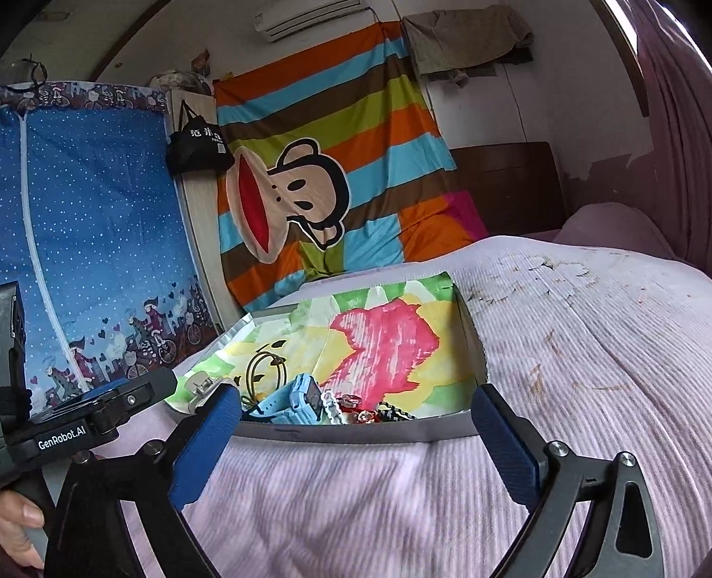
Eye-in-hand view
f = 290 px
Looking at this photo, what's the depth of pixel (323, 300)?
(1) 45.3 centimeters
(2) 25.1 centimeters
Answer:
(1) 45.3 centimeters
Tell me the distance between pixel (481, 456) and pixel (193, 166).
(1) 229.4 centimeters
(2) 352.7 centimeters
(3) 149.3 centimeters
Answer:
(3) 149.3 centimeters
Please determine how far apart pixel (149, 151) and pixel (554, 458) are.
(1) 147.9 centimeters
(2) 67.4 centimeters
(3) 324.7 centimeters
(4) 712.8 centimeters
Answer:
(1) 147.9 centimeters
